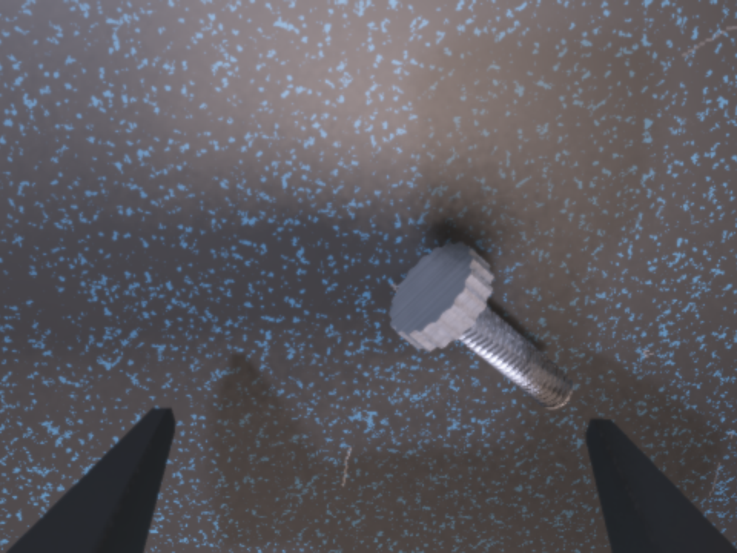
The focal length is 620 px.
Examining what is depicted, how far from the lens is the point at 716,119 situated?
0.137 m

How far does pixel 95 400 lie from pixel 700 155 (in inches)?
5.98

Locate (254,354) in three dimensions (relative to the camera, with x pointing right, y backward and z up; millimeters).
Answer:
(-28, -149, -19)

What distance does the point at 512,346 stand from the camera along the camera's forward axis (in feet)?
0.456

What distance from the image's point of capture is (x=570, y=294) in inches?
6.03

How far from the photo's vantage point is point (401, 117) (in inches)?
5.00

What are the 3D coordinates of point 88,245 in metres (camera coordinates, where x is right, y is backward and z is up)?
(-0.060, -0.130, 0.007)

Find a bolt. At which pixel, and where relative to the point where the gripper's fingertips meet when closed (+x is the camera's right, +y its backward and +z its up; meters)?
(455,304), offset (0.015, -0.008, 0.021)

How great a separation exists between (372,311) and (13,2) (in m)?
0.094

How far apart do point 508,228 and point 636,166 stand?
3.1cm

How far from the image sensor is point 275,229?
0.135 metres

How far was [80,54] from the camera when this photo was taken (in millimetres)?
113

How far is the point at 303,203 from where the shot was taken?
0.133m

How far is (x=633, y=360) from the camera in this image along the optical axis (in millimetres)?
166

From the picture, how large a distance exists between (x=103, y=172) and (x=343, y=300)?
5.9 centimetres
